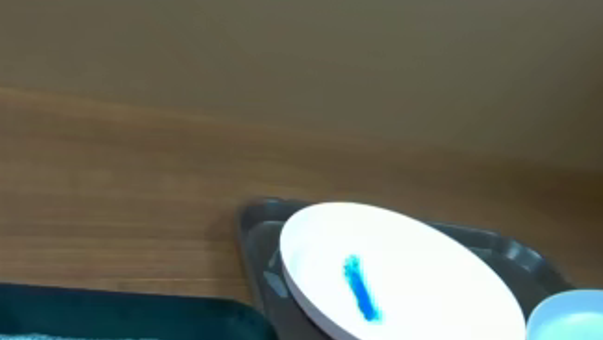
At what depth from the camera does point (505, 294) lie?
1.543 ft

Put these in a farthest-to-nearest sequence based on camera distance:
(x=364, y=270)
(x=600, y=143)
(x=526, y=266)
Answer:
(x=600, y=143) > (x=526, y=266) > (x=364, y=270)

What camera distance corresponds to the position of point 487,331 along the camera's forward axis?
0.433 meters

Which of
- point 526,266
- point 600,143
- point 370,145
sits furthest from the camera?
point 600,143

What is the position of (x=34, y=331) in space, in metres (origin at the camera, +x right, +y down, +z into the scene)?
(-0.138, 0.083, 0.300)

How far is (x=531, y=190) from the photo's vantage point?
0.741m

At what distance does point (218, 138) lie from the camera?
59.6 cm

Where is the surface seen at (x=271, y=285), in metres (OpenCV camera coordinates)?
(-0.021, 0.080, 0.415)

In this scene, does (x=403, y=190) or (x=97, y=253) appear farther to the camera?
(x=403, y=190)

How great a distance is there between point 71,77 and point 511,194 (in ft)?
1.627

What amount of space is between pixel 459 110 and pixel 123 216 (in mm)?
469

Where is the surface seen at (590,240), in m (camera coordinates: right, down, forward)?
(0.310, 0.077, 0.664)

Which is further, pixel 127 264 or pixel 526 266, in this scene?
pixel 526 266

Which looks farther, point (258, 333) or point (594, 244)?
point (594, 244)

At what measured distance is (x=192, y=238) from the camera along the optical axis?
0.436 metres

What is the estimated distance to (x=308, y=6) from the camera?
615 millimetres

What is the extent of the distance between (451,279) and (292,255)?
0.139 m

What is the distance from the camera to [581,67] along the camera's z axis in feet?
2.558

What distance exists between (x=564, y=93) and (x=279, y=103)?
387 millimetres

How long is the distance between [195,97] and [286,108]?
0.104 m

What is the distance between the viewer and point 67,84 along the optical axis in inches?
22.64

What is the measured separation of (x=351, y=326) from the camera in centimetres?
39.8

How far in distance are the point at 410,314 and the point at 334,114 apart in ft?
1.037
